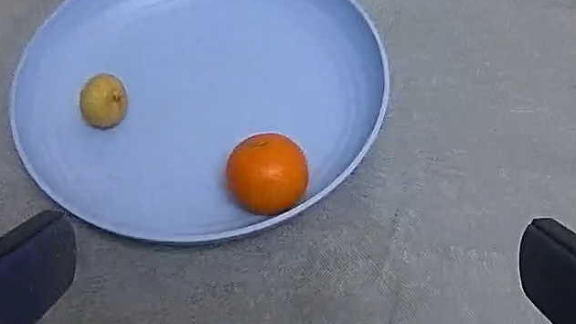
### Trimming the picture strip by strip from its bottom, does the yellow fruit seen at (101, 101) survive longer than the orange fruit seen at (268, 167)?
Yes

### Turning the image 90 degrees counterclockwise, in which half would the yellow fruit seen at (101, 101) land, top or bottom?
Bottom

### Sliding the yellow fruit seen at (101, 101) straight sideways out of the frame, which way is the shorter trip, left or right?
Left

